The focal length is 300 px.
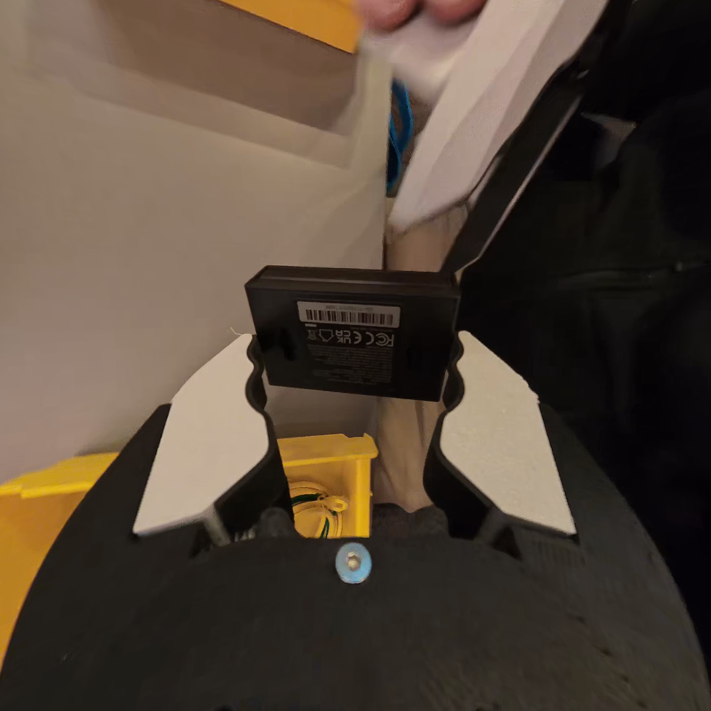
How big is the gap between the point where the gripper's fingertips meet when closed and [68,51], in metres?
0.385

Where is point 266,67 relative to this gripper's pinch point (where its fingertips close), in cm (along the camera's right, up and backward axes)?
(-9.4, 29.4, -17.3)

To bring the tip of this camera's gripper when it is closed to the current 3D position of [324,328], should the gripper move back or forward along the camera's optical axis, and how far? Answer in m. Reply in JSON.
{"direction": "back", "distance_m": 0.019}

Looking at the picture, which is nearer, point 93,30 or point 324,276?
point 324,276

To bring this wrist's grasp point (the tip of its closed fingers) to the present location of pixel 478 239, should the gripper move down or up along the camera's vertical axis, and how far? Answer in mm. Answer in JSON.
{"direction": "up", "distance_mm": 47}

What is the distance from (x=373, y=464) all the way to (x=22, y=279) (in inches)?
16.09

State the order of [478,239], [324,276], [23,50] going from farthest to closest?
[23,50] → [478,239] → [324,276]

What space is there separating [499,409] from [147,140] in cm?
38.5

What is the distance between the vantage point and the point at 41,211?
0.265 metres

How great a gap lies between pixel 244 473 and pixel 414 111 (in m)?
1.438

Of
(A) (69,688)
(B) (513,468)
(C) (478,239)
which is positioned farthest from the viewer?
(C) (478,239)

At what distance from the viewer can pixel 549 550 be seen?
0.178 ft

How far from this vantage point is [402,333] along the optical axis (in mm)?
120

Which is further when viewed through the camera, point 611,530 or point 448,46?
point 448,46

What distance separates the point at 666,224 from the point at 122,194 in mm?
483

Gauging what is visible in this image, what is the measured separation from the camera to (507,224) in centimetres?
34.4

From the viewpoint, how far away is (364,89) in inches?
13.70

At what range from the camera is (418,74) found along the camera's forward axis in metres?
0.084

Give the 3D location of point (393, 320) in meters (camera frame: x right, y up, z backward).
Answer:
(0.015, 0.014, -0.117)

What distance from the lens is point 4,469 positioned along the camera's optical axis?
266 millimetres

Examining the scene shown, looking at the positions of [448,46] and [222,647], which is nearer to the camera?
[222,647]

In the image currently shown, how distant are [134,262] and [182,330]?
0.250 ft

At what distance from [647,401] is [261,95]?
46.9cm

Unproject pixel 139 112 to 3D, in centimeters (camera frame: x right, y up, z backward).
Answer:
(-20.6, 23.1, -28.3)

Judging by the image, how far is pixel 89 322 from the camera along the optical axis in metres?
0.279

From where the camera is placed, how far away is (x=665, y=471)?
9.77 inches

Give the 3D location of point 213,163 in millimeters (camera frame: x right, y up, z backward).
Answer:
(-145, 196, -304)
